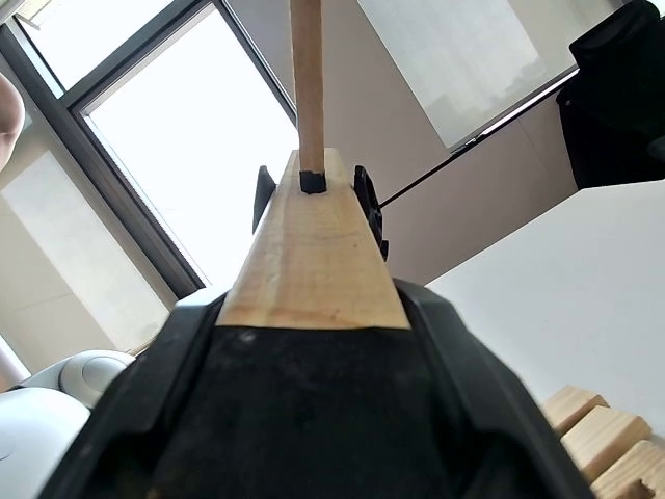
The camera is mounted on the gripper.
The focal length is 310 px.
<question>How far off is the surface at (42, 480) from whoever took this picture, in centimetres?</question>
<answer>20.2 cm</answer>
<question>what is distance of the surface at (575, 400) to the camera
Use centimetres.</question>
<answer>27.6 cm</answer>
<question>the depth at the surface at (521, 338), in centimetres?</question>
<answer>44.2 cm</answer>
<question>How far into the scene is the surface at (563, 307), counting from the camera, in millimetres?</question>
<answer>445 mm</answer>
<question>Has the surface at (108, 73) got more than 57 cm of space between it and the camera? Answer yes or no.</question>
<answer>yes</answer>
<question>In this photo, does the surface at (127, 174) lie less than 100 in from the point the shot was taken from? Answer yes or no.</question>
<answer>yes</answer>
